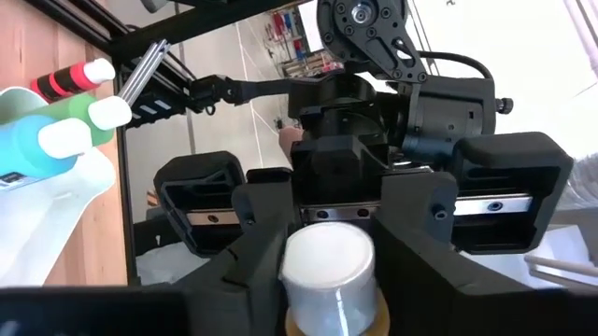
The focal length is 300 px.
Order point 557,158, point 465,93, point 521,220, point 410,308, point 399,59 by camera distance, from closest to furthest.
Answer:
1. point 410,308
2. point 557,158
3. point 521,220
4. point 399,59
5. point 465,93

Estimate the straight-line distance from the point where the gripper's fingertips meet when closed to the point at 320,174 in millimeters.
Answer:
39

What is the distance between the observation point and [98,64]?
1.220 feet

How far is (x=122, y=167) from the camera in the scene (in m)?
0.502

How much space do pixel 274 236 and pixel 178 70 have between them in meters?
0.752

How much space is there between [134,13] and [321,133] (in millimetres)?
624

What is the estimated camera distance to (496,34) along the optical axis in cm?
329.3

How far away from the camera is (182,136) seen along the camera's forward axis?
7.307ft

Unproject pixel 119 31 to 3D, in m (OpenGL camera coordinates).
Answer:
(-0.318, 0.244, -0.522)

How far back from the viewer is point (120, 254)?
451mm

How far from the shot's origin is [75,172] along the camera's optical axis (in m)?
0.363

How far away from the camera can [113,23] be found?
519 millimetres

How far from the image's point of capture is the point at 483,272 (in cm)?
6.4

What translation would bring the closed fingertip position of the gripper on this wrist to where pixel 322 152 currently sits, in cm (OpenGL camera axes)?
(0.0, 2.7, -2.8)

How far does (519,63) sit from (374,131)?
3.924m

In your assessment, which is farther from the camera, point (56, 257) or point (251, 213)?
point (56, 257)

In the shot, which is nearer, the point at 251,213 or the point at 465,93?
the point at 251,213

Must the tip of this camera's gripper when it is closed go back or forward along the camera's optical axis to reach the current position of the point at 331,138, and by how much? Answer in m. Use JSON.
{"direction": "forward", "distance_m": 0.032}

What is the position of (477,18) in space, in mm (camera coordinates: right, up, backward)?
(1995, 1730, -3387)

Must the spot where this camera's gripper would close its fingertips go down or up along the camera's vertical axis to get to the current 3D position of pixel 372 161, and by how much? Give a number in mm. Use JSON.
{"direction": "up", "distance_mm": 23}

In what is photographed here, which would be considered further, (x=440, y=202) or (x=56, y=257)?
(x=56, y=257)

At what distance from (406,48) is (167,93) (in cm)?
62.3

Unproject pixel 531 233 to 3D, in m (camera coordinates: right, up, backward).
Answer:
(0.108, -0.030, -0.140)

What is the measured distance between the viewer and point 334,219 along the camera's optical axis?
14.8 cm

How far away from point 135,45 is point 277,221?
55.9 cm

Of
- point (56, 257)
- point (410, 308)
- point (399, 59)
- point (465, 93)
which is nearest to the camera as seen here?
point (410, 308)

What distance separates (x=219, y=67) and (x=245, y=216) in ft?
11.196
